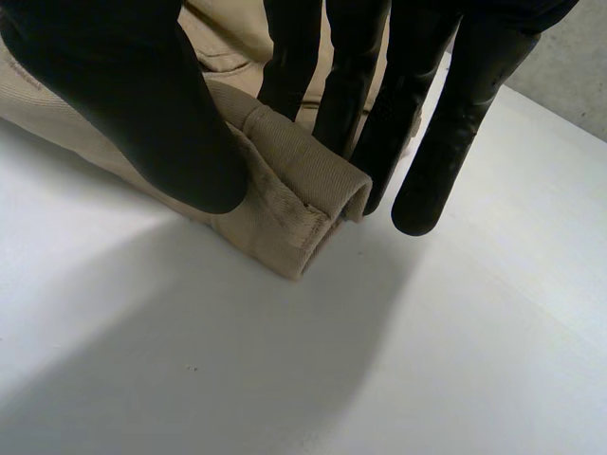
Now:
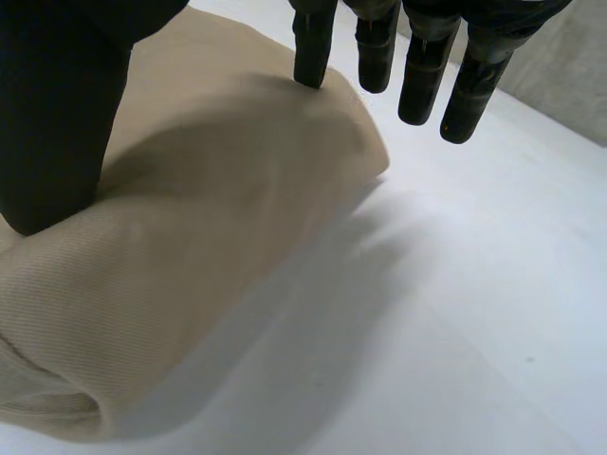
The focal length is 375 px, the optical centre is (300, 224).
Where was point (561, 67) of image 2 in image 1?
out of view
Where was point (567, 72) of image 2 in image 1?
out of view
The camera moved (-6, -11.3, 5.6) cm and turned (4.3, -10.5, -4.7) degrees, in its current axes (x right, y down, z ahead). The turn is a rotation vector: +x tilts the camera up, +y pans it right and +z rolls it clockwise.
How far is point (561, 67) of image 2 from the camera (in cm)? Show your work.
Match in image 1: out of view, so can't triangulate
Depth ≈ 55.3 cm
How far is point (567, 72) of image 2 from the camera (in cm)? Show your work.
Match in image 1: out of view, so can't triangulate
Depth ≈ 54.9 cm
